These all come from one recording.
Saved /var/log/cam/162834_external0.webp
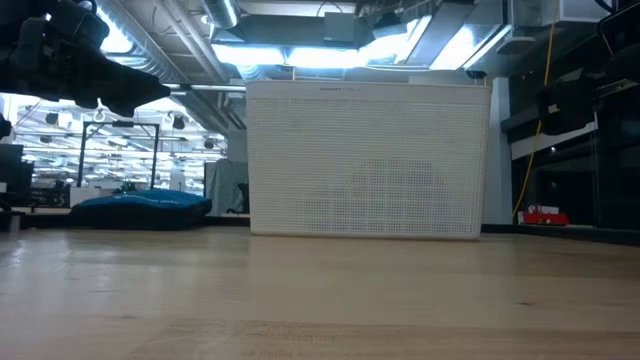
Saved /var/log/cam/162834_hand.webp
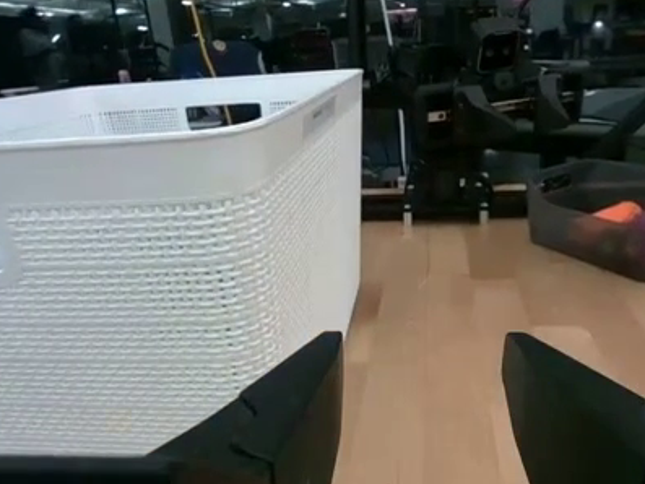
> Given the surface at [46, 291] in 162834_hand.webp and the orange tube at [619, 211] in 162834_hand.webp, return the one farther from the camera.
The orange tube at [619, 211] in 162834_hand.webp.
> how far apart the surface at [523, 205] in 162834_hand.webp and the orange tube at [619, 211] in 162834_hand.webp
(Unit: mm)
About 192 millimeters.
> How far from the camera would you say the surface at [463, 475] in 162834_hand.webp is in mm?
About 328 millimeters.
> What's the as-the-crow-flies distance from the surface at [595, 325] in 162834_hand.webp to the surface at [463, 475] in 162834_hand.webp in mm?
About 231 millimeters.
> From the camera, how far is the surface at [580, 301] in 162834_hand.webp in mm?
About 518 millimeters.
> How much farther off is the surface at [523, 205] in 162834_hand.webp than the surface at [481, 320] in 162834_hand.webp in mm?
About 261 millimeters.
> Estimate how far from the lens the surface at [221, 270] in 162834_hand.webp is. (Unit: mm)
About 225 millimeters.
